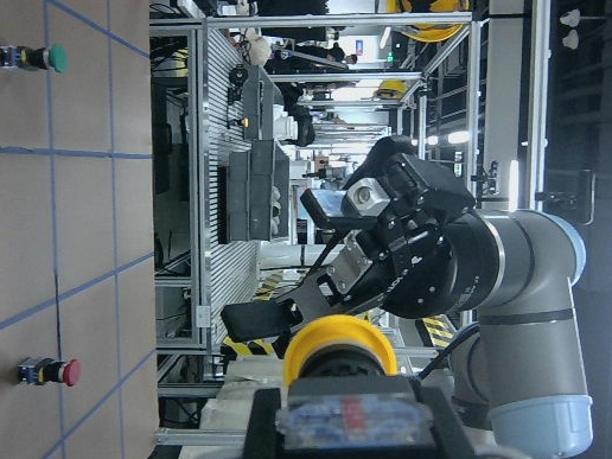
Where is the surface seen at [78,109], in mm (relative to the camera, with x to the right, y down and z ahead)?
(-414, -219, 997)

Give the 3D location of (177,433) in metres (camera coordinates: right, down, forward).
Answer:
(-0.343, 0.543, 1.472)

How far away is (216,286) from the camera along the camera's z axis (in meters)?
2.04

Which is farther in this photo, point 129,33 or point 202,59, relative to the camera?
point 202,59

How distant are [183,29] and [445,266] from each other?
165.4 centimetres

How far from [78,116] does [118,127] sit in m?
0.19

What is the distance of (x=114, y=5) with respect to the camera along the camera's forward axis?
3.760 feet

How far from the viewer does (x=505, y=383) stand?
1.398ft

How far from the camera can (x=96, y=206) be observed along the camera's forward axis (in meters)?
1.08

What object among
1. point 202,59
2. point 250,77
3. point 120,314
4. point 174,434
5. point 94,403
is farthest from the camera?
point 250,77

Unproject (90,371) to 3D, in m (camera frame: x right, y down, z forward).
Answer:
(-0.420, 0.278, 1.076)

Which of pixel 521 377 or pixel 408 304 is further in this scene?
pixel 521 377

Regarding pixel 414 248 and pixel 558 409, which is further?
pixel 558 409

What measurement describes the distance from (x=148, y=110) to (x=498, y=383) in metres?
1.17

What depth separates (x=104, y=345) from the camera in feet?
3.74

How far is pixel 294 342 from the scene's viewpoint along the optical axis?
0.626ft

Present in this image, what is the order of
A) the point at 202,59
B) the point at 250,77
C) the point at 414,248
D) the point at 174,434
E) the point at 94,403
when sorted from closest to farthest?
the point at 414,248, the point at 94,403, the point at 174,434, the point at 202,59, the point at 250,77

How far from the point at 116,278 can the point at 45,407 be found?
1.140ft

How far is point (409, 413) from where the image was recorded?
0.446ft

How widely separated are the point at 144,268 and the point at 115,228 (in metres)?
0.21

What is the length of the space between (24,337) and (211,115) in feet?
4.16

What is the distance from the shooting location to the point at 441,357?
0.49 metres

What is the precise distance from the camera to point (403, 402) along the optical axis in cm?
14.0
